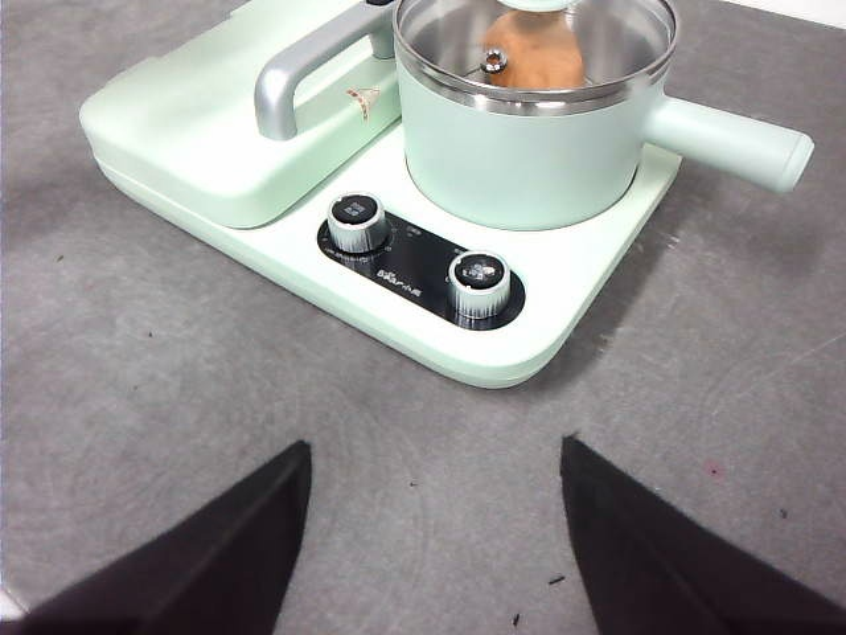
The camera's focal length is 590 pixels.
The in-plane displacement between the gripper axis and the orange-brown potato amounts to 58 millimeters to the right and 93 millimeters up.
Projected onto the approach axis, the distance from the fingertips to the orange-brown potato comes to 263 millimeters.
